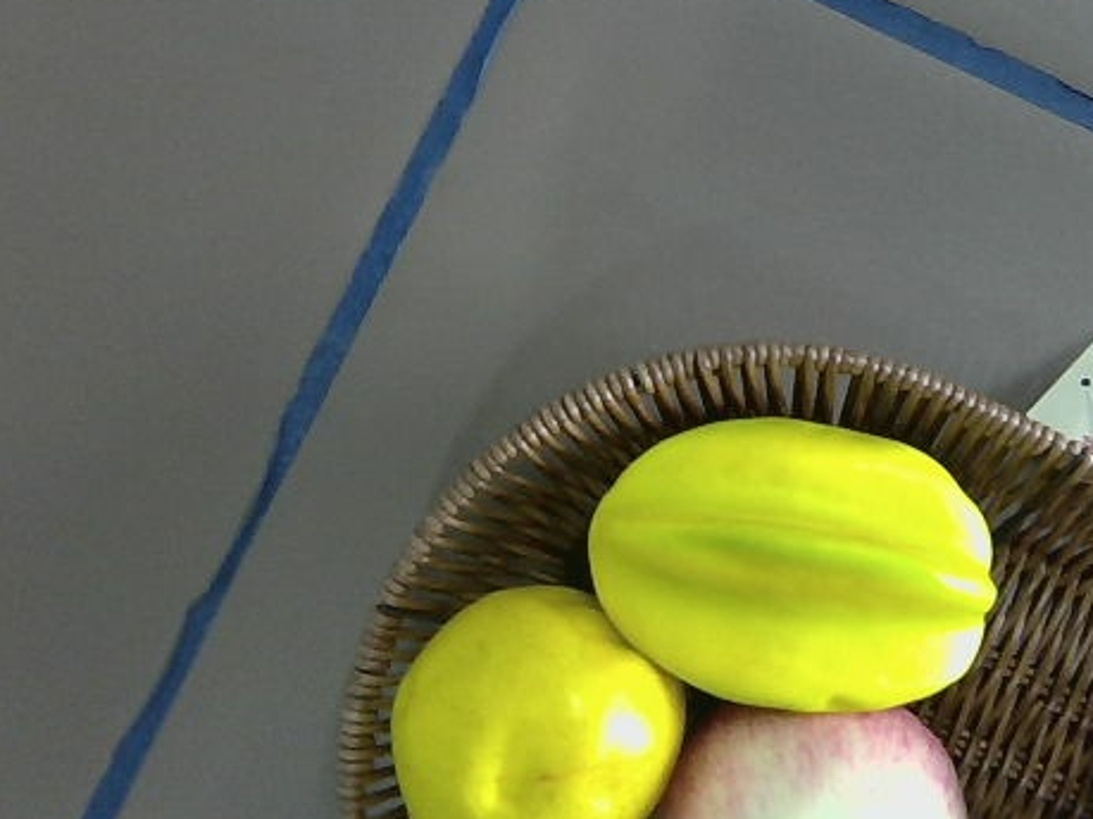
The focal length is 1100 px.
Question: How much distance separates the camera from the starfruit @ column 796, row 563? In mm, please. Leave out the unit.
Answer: 259

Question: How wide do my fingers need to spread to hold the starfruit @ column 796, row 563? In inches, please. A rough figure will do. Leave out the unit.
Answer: 3

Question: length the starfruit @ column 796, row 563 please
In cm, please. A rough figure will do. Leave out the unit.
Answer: 10

